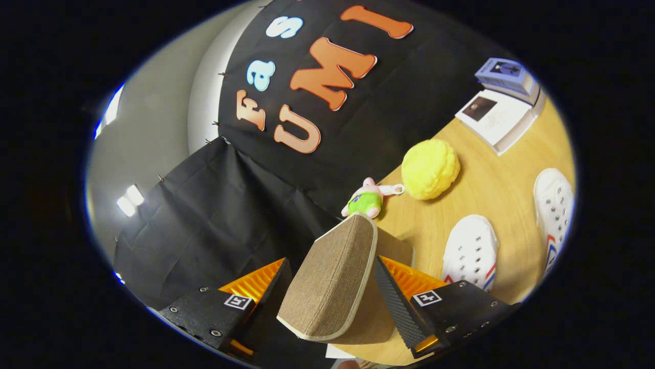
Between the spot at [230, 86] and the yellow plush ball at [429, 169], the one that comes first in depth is the yellow plush ball at [429, 169].
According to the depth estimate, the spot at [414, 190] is 350 millimetres from the camera.
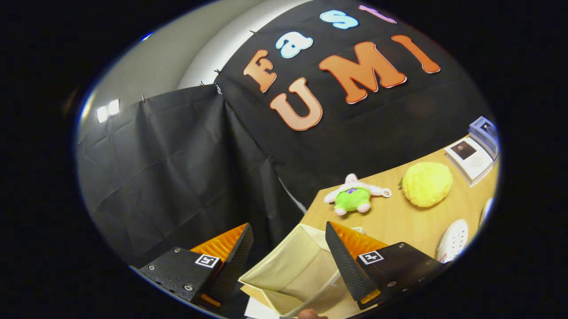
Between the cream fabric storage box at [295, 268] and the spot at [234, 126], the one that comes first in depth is the cream fabric storage box at [295, 268].
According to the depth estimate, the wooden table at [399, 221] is 292 millimetres from the camera.
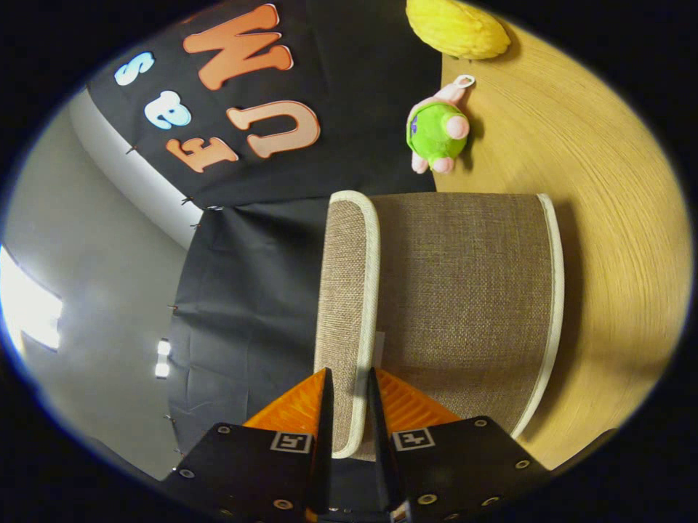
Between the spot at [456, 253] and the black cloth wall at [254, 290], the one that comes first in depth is the spot at [456, 253].
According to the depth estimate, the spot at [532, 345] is 113 millimetres from the camera.
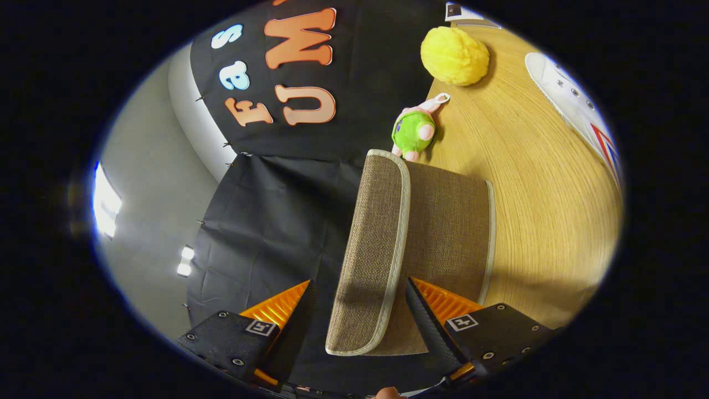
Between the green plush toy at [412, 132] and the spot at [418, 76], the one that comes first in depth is the green plush toy at [412, 132].
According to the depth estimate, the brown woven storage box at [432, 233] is 166 millimetres from the camera.
